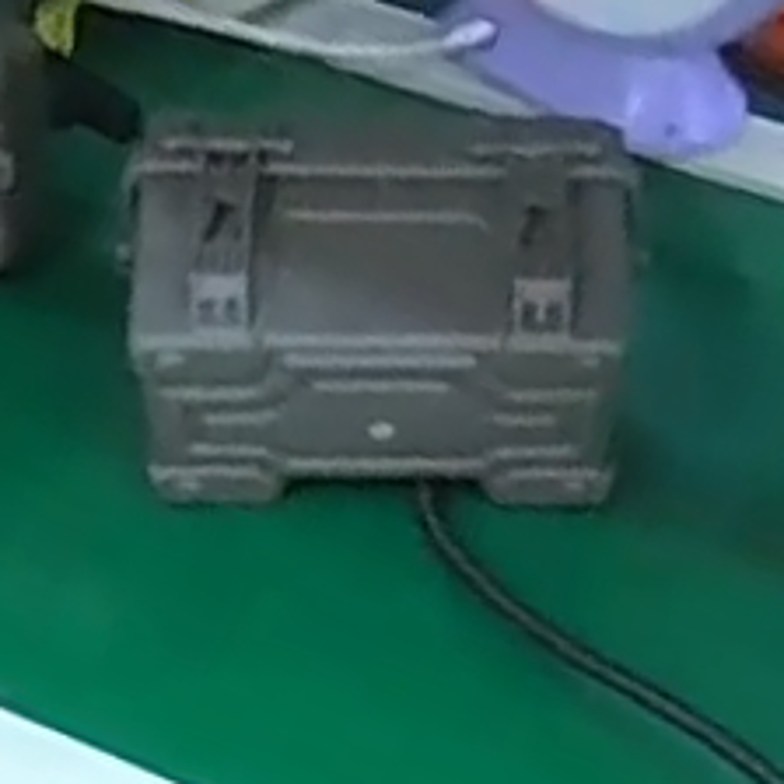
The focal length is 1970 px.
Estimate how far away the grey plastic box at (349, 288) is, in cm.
66.5
